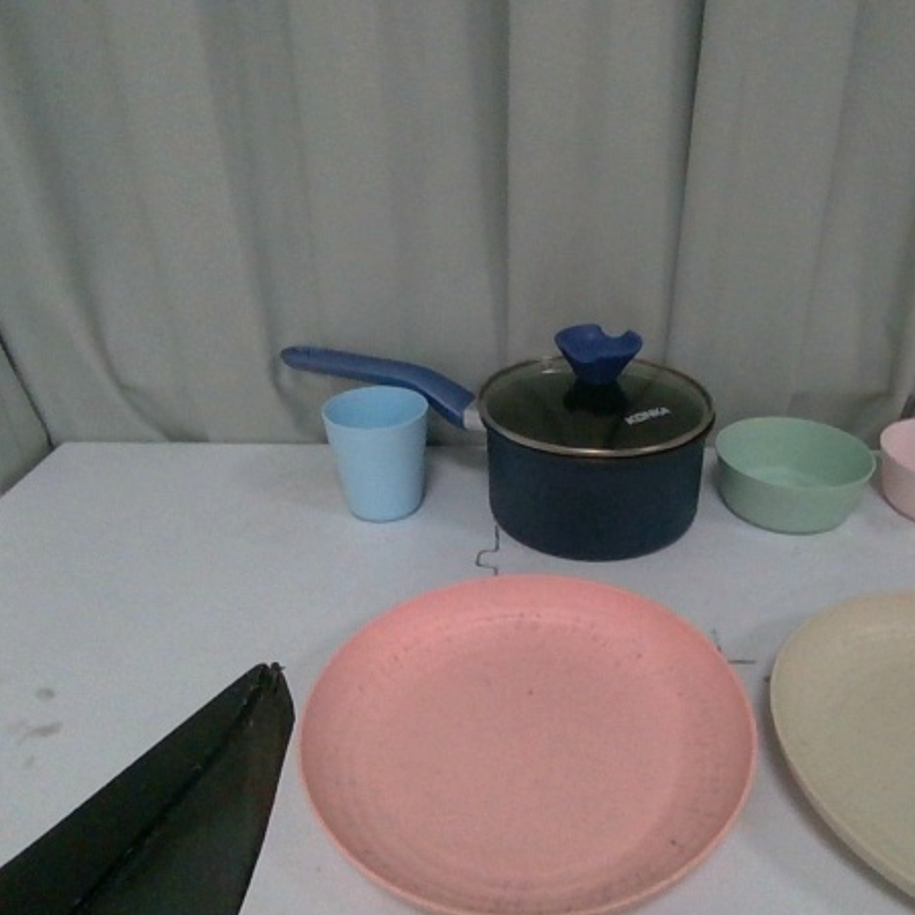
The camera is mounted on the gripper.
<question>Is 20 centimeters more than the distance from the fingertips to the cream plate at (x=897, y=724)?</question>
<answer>No</answer>
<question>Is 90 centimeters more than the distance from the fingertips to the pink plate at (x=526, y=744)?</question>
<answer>Yes</answer>
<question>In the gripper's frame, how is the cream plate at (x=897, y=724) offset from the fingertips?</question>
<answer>18.7 centimeters right; 24.8 centimeters down; 23.4 centimeters forward</answer>
